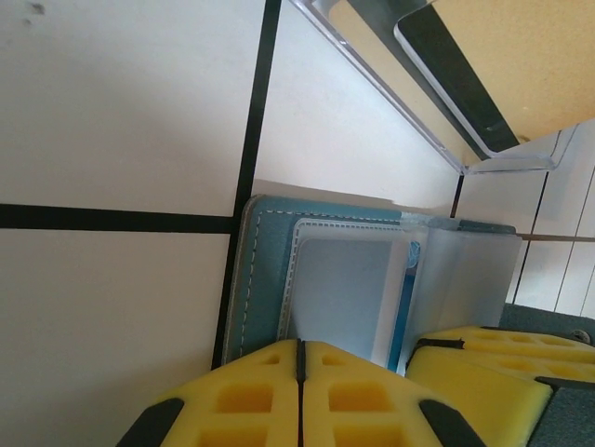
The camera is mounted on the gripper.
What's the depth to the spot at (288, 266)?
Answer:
9.2 cm.
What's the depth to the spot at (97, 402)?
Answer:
7.3 cm.
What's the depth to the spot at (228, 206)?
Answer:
8.2 cm.
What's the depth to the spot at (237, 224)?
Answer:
8.5 cm.
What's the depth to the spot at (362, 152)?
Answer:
10.6 cm.
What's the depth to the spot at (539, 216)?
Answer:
21.7 cm.
